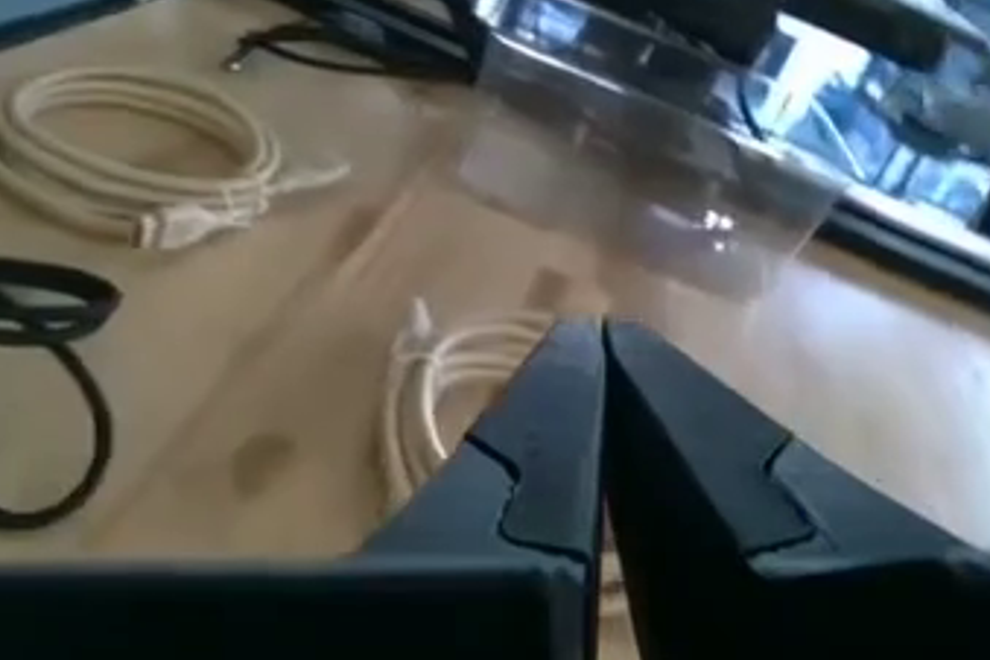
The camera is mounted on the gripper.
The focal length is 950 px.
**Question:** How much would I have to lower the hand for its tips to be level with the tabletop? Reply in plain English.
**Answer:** The drop is 8 inches.

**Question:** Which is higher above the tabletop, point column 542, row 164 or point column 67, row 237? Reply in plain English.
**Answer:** Point column 542, row 164 is higher.

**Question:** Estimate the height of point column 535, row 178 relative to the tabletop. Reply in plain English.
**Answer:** Its height is 1 inch.

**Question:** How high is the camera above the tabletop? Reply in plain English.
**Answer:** It's 10 inches up.

